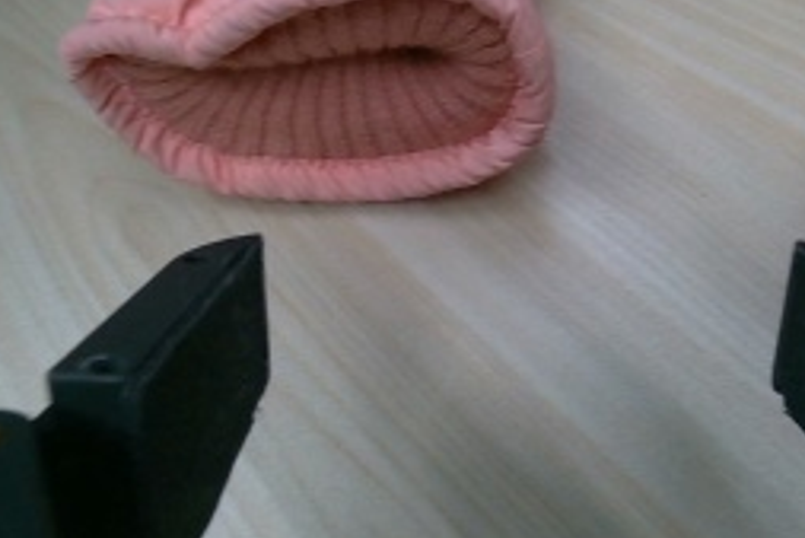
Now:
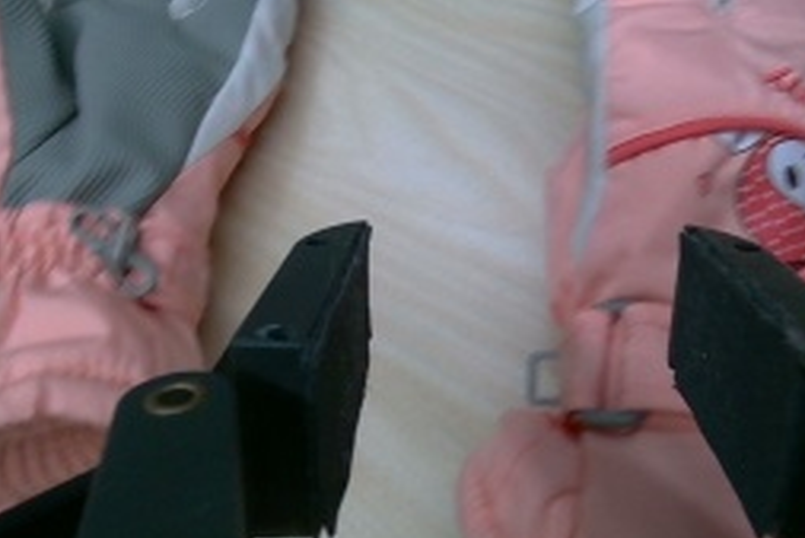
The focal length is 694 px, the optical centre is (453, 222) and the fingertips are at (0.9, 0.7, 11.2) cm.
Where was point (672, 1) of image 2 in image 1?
out of view
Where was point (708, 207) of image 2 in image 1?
out of view
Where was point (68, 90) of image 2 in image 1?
out of view
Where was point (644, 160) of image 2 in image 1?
out of view
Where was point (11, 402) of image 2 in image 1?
out of view
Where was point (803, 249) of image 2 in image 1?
out of view
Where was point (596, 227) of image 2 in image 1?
out of view
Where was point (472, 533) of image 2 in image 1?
out of view
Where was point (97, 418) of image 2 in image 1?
[494, 3]
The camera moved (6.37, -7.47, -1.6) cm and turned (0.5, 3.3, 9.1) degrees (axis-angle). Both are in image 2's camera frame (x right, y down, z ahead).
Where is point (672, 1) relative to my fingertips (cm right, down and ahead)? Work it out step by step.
Match in image 1: out of view, so can't triangulate
Estimated depth ≈ 15.8 cm
Right of the camera = (x − centre x) × depth ÷ focal length = (672 − 453) × 15.8 ÷ 694 = 5.0 cm
Down from the camera = (y − centre y) × depth ÷ focal length = (1 − 222) × 15.8 ÷ 694 = -5.0 cm
Offset = (right, down, depth) − fingertips = (5.0, -5.0, 15.8) − (0.9, 0.7, 11.2) = (4.1, -5.7, 4.6) cm
Between the fingers? no
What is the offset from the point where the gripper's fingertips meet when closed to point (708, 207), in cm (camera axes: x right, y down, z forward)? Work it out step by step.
Match in image 1: out of view, so can't triangulate
Estimated depth ≈ 13.7 cm
Right of the camera = (x − centre x) × depth ÷ focal length = (708 − 453) × 13.7 ÷ 694 = 5.0 cm
Down from the camera = (y − centre y) × depth ÷ focal length = (207 − 222) × 13.7 ÷ 694 = -0.3 cm
Offset = (right, down, depth) − fingertips = (5.0, -0.3, 13.7) − (0.9, 0.7, 11.2) = (4.1, -1.0, 2.5) cm
Between the fingers? no
